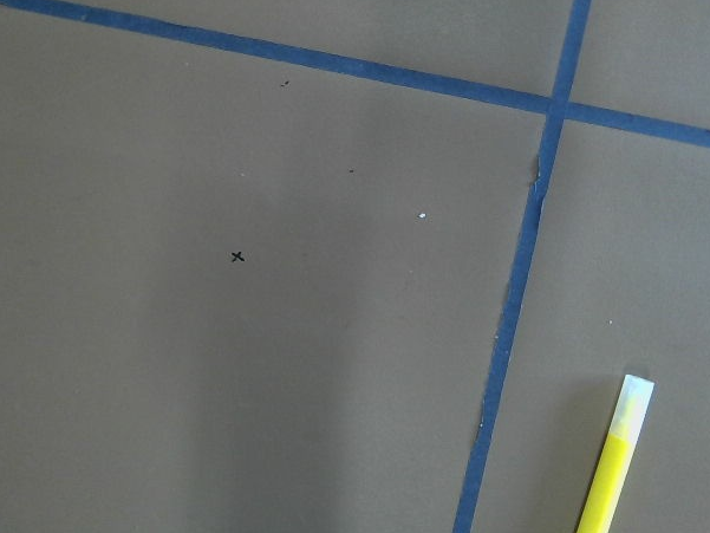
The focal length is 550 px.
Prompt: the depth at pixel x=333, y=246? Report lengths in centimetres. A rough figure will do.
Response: 33 centimetres.

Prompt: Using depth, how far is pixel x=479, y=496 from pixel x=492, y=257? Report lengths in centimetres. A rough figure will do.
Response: 14 centimetres.

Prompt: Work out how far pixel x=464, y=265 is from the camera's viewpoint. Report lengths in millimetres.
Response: 323 millimetres.

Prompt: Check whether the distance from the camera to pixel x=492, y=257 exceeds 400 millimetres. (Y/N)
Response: N.

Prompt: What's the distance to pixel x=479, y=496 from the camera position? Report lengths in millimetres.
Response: 328 millimetres.

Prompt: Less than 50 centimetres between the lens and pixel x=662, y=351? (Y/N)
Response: Y.

